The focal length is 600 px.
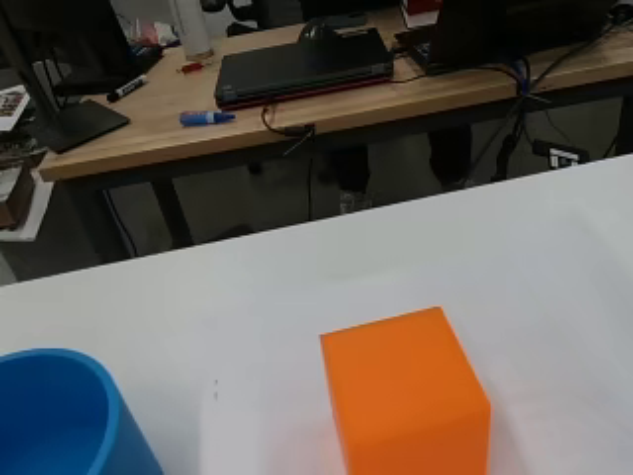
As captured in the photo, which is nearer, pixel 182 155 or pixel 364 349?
pixel 364 349

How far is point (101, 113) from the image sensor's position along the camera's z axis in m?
1.298

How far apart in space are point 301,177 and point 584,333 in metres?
2.031

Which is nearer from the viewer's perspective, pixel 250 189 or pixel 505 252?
pixel 505 252

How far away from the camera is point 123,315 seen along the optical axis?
1.960ft

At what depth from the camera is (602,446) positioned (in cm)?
41.7

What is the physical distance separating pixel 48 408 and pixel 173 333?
0.135 meters

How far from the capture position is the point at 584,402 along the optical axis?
0.446 metres

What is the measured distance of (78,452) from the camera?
1.539 ft

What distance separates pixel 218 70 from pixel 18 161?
568mm

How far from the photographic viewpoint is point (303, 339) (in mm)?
537

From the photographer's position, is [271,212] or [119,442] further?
[271,212]

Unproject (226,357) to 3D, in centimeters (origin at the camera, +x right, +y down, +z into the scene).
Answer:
(-8.2, 10.7, 53.4)

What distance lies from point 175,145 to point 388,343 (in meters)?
0.990

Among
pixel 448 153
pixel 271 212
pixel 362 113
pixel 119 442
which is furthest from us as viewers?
pixel 271 212

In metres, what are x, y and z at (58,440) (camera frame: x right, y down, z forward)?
(-0.203, 0.158, 0.471)

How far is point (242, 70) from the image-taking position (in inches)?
51.98

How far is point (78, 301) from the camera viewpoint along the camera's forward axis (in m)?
0.626

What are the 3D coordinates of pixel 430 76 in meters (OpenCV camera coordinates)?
(0.227, -0.331, 1.236)

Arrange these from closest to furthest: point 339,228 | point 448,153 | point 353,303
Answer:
1. point 353,303
2. point 339,228
3. point 448,153

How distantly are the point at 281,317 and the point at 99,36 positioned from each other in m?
0.714

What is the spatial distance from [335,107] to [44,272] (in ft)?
3.076

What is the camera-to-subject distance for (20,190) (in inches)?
57.14
